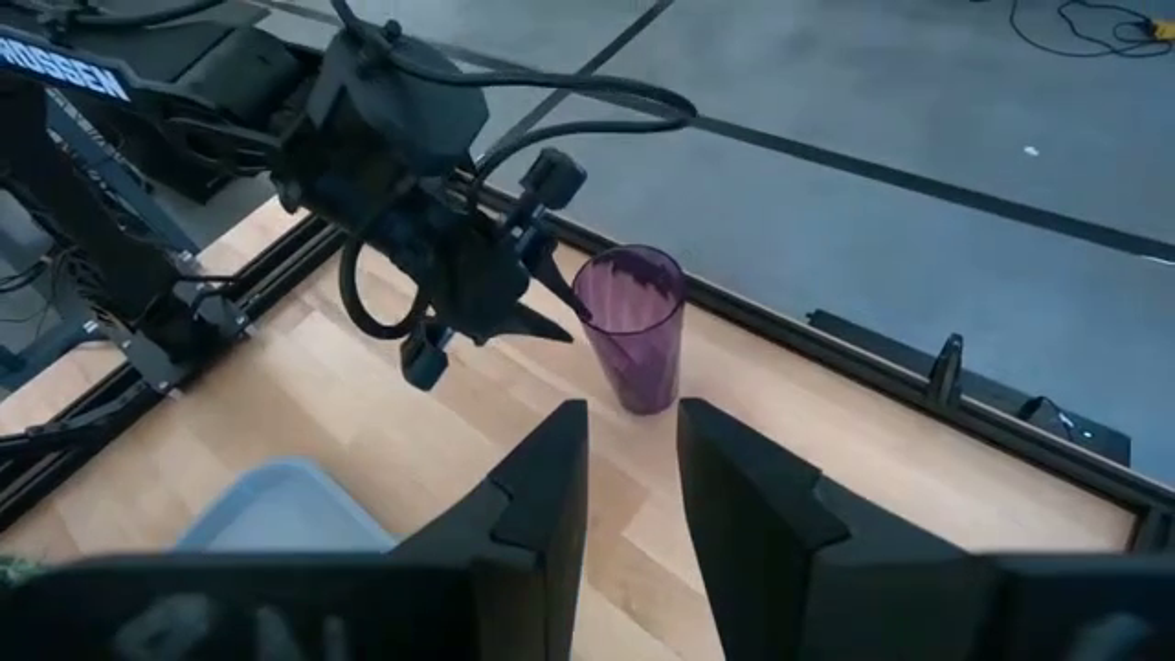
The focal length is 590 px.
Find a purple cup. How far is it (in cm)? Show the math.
Pixel: (630, 283)
Edges: (586, 330), (682, 330)
Span in the image = 682 − 586 = 96 px
Physical span ≈ 7.6 cm
Distance = focal length × physical span / span in the image = 590 × 7.6 / 96 = 46.7 cm
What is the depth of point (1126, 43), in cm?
201.9
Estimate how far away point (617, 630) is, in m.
0.474
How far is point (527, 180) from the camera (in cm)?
37.8
